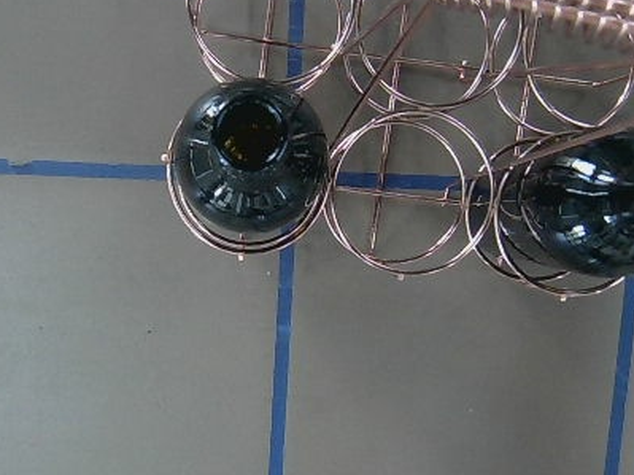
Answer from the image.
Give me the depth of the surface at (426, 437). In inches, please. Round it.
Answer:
Approx. 20 inches
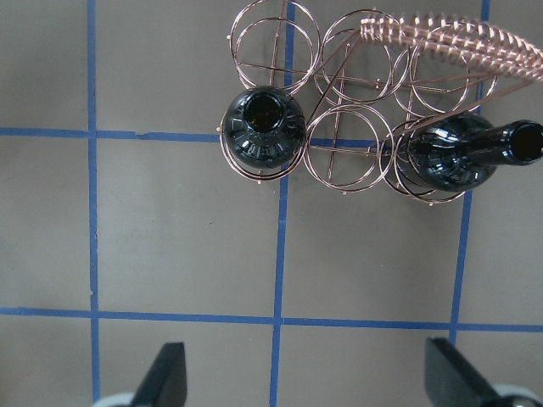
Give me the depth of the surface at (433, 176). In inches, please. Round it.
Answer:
Approx. 14 inches
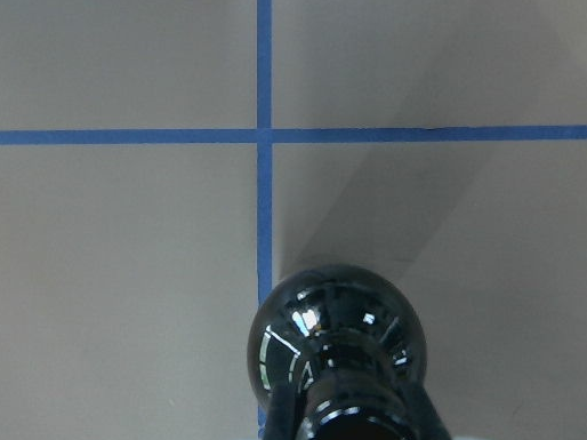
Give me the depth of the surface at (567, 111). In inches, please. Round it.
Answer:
Approx. 14 inches
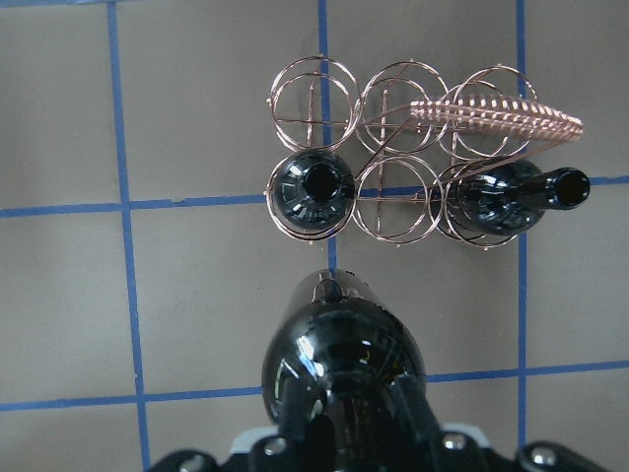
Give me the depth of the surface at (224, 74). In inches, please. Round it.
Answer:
Approx. 21 inches
